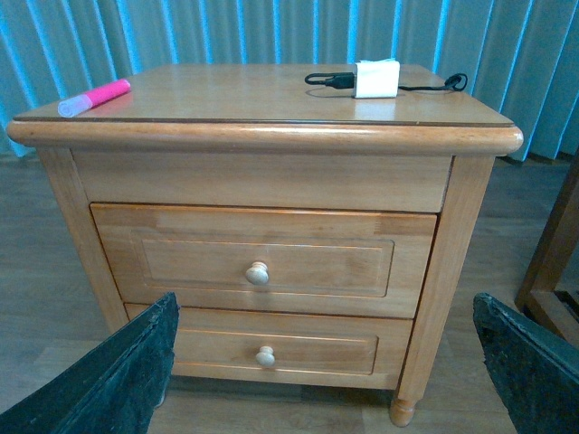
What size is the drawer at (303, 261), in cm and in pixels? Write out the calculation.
Actual size ~ 37.3 cm
Edge pixels: (106, 253), (424, 266)
Size in pixels = sqrt((424 - 106)**2 + (266 - 253)**2) = 318 px
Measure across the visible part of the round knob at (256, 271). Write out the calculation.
Actual size ~ 2.6 cm
Edge pixels: (256, 261), (256, 284)
Size in pixels = 284 - 261 = 23 px
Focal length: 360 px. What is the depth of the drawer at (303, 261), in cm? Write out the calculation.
Depth = focal length * actual size / size in pixels = 360 * 37.3 / 318 = 42.2 cm
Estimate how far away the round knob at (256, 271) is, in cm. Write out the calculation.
Depth = focal length * actual size / size in pixels = 360 * 2.6 / 23 = 40.7 cm
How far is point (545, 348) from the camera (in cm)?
7.5
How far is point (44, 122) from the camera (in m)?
0.348
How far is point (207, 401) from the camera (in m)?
0.621
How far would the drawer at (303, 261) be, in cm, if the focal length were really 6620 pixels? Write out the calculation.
Depth = focal length * actual size / size in pixels = 6620 * 37.3 / 318 = 776.5 cm
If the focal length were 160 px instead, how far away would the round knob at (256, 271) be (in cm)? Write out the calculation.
Depth = focal length * actual size / size in pixels = 160 * 2.6 / 23 = 18.1 cm
